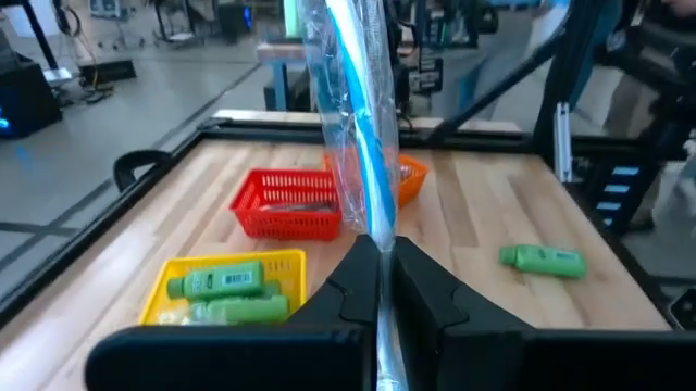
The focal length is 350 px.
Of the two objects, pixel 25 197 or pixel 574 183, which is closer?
pixel 574 183

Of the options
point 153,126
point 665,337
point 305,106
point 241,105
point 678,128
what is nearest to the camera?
point 665,337

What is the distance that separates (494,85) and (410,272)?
2.386 feet

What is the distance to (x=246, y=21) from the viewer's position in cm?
551.2

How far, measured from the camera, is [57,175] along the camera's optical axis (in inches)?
97.19

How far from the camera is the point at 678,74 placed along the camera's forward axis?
2.258 ft

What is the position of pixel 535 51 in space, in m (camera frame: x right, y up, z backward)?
(0.359, 0.286, -0.675)

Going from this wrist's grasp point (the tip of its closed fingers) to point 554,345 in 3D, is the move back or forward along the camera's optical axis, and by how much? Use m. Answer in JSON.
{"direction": "back", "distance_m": 0.075}

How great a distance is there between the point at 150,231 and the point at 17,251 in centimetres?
192.6

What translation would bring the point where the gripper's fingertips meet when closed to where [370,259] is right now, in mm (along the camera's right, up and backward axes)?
(-5, 4, 22)

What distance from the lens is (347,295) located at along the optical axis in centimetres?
6.9

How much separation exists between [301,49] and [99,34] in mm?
4498

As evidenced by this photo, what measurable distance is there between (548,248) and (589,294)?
0.07 meters

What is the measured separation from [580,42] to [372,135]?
732 mm

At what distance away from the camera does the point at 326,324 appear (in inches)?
2.28

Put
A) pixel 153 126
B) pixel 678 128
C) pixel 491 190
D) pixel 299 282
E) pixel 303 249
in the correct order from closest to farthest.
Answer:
pixel 299 282 → pixel 303 249 → pixel 491 190 → pixel 678 128 → pixel 153 126

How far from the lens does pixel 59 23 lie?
419.9 cm

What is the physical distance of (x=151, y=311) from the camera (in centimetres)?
34.9

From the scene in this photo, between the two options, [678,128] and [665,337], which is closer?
[665,337]

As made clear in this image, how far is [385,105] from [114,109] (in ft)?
14.09

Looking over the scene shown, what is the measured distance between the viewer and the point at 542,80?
2.364 ft

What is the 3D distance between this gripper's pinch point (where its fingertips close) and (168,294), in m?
0.33

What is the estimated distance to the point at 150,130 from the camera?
122.42 inches

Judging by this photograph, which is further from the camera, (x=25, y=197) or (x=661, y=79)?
(x=25, y=197)

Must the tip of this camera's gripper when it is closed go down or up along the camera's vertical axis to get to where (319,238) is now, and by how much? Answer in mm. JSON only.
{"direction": "down", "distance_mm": 38}

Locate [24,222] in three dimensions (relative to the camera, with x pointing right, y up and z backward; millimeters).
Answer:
(-1884, -133, -2018)

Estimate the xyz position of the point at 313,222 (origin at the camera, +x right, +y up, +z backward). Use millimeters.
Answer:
(-50, -32, -492)
